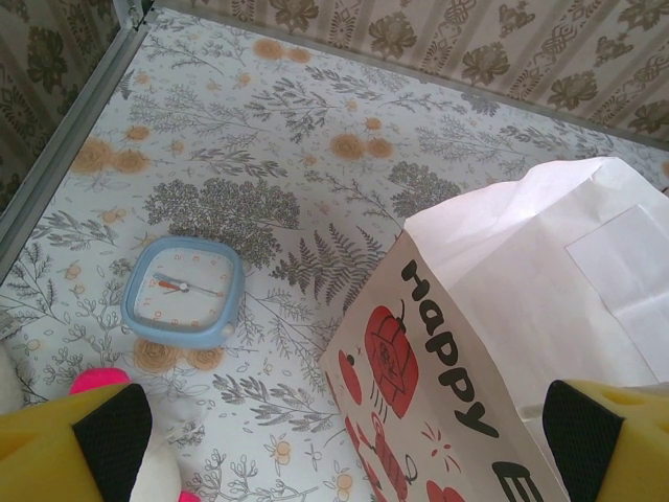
**Is the paper bag at 516,287 most distant from the left or right edge of the photo?**
Left.

**If the paper bag at 516,287 must leave the photo by the nearest side, which way does it travel, right or left?**
Right.

**From the camera's view, is it false that the blue clock is to the left of the gripper?**
No.

**Someone sees this photo reflected in a mirror. Which half, right or left, should they look at to find the blue clock?**
Right.

